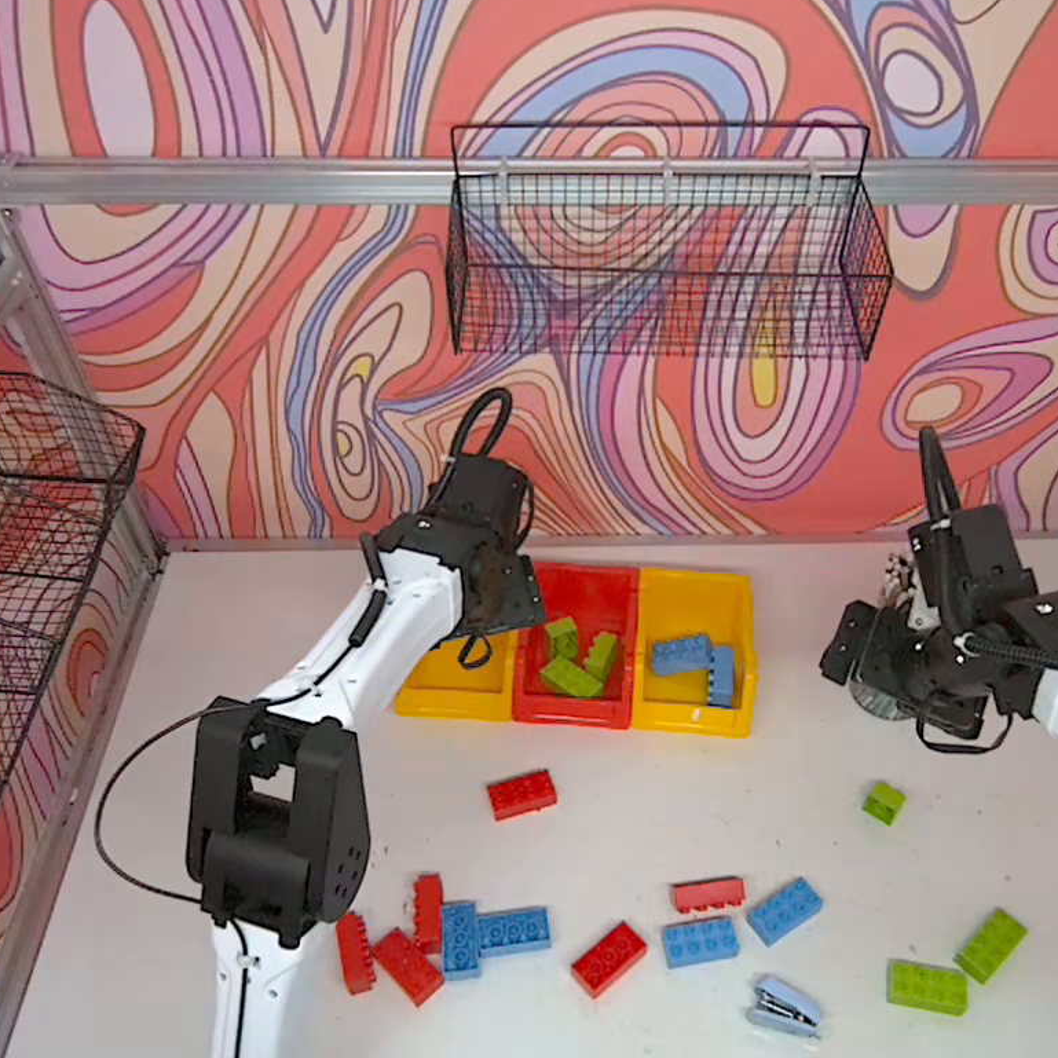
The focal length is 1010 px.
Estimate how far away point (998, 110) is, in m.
0.915
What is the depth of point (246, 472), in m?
1.210
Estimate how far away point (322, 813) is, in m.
0.570
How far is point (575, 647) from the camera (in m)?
1.108
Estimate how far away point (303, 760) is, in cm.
56.9
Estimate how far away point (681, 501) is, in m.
1.255
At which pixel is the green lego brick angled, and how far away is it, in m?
(998, 938), 0.895 m
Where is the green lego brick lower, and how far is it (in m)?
(937, 991), 0.867 m
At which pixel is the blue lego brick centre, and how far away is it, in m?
(702, 940), 0.902 m
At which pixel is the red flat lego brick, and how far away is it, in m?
(699, 894), 0.925 m
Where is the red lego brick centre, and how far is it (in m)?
(617, 952), 0.893 m
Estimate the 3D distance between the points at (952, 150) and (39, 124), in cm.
83.4
